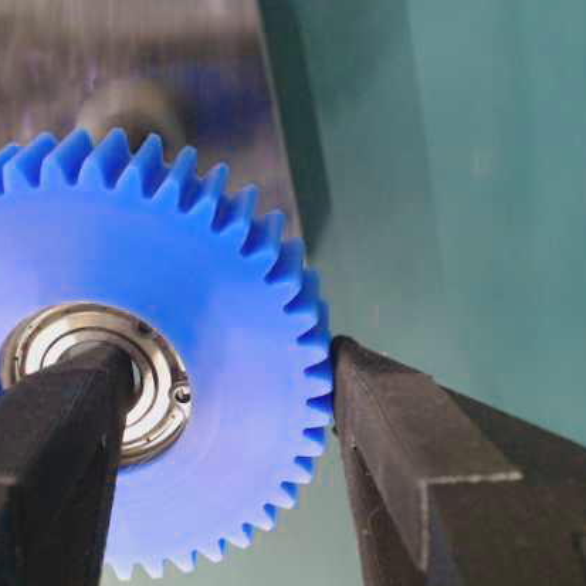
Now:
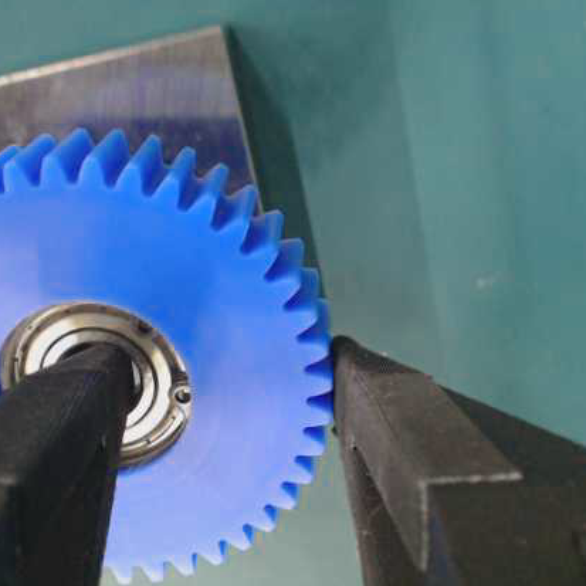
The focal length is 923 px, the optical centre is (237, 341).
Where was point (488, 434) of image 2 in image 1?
on the gripper
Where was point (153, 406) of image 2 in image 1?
moved
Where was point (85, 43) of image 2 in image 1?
out of view
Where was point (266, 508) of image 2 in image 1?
moved
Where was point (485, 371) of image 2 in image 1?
[489, 265]
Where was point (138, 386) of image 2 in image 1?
moved
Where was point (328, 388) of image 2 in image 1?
moved
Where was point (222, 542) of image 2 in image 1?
moved
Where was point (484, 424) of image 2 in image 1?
on the gripper
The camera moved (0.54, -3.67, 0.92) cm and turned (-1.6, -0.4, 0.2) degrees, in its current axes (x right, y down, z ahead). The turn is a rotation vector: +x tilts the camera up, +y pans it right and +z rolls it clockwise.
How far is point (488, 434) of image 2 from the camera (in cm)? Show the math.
Same point in image 1: it moves with the camera, so can't triangulate
Depth ≈ 10.4 cm
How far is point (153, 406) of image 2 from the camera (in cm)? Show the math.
Same point in image 1: it moved, so can't triangulate
Depth ≈ 15.8 cm
